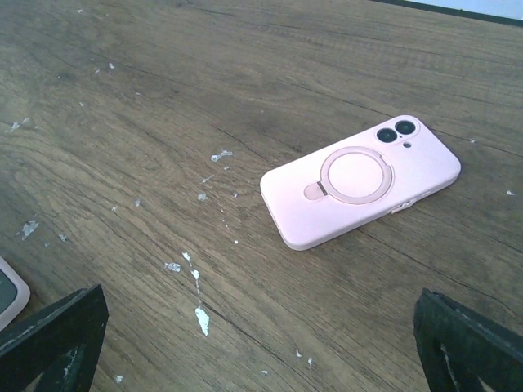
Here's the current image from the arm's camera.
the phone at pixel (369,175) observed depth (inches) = 10.2
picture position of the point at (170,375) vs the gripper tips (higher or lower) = lower
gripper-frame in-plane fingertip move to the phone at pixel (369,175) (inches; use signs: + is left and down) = [-3.4, 0.9]
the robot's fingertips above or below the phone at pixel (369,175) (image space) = below
